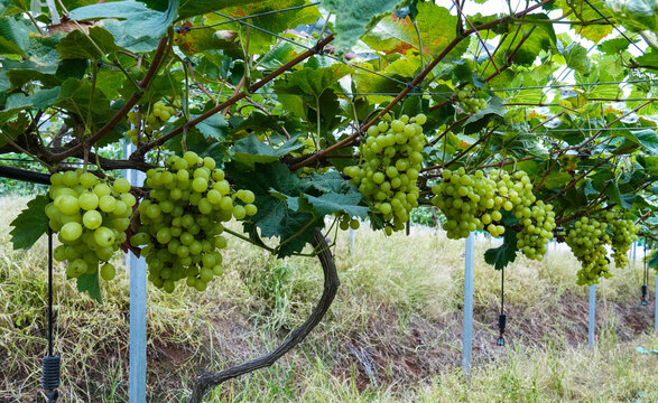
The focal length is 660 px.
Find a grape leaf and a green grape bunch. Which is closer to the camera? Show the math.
Grape leaf: pixel (277, 205), depth ~ 121.3 cm
Green grape bunch: pixel (187, 221), depth ~ 97.4 cm
Compare the depths: 97.4 < 121.3
Closer to the camera: green grape bunch
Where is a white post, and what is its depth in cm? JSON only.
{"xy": [467, 307], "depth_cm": 448.3}
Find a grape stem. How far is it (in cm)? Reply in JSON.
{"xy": [249, 240], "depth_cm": 117.7}
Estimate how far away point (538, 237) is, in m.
1.873
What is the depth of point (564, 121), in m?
1.900
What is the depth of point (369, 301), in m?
5.051
